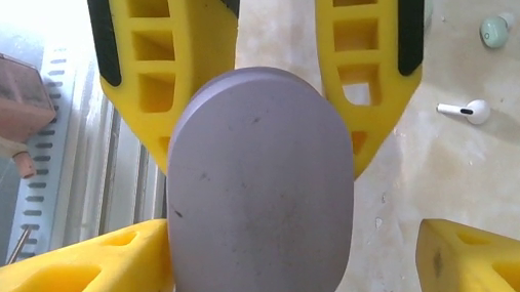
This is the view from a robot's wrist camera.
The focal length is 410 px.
Scanning the gripper right-to-left across the camera view, does it line up with the mint green earbud at (494, 31) before or after crossing where it is now?
=> Before
Rejecting the object shown lower in the frame, which of the white stemmed earbud at (467, 111) or the mint green earbud at (494, 31) would be chosen?
=> The mint green earbud
Sharing only one half of the picture, left or right, which half would mostly show the mint green earbud at (494, 31)?
=> Right
After the wrist spins the camera 360 degrees about its viewing axis, where does the white stemmed earbud at (467, 111) appear, right or left?
=> Right
